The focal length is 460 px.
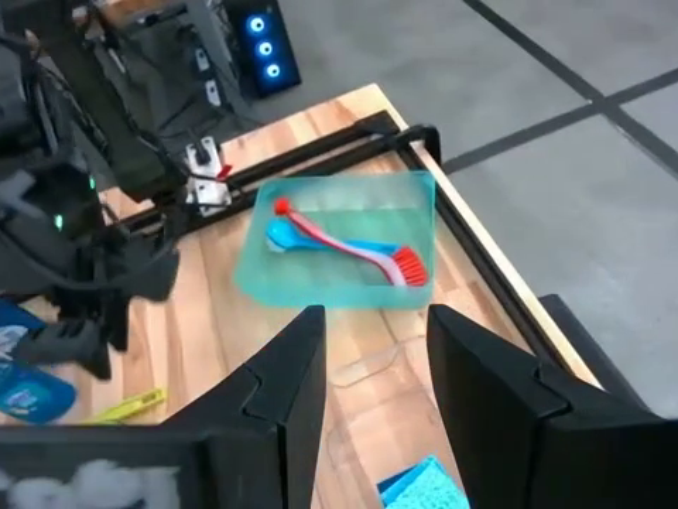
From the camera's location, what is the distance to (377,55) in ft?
7.843

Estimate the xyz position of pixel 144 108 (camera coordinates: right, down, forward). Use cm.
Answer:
(-89.7, -67.5, 211.7)

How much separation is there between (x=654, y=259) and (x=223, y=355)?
143.5 cm

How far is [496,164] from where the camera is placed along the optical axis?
1.801m

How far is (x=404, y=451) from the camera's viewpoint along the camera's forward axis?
0.492 metres

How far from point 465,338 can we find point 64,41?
1.951 feet

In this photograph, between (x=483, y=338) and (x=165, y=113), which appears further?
(x=165, y=113)

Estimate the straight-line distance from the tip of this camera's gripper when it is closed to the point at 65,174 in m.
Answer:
0.320

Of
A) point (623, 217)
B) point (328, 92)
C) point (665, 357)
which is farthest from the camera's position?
point (328, 92)

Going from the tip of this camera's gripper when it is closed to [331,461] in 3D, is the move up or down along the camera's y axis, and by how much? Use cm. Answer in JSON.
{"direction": "down", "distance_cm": 20.7}

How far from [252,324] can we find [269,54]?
1.861 m

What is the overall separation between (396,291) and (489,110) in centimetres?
168.4

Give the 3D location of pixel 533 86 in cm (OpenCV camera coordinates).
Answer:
(86.2, -74.3, 202.5)

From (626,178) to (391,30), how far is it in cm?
148.9

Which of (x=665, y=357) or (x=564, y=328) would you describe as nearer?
(x=564, y=328)

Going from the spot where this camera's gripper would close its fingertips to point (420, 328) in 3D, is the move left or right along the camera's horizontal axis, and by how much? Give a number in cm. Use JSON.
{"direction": "right", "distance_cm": 8.9}

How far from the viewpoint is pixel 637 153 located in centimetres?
170.0

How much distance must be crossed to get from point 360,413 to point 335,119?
520 millimetres

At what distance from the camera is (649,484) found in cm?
4.3

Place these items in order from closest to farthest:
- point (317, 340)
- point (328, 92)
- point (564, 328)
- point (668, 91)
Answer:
point (317, 340) → point (564, 328) → point (668, 91) → point (328, 92)

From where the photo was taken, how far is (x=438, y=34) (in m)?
2.398

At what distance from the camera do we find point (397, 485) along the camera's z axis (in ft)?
1.376

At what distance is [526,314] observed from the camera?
0.536 metres

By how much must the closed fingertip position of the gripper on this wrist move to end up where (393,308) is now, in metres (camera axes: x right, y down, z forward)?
(0.058, 0.051, 0.479)

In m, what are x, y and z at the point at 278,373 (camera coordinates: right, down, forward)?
(-0.009, 0.018, 0.071)

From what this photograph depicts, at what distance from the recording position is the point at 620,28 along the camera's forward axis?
2.133m

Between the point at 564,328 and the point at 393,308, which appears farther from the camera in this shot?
the point at 564,328
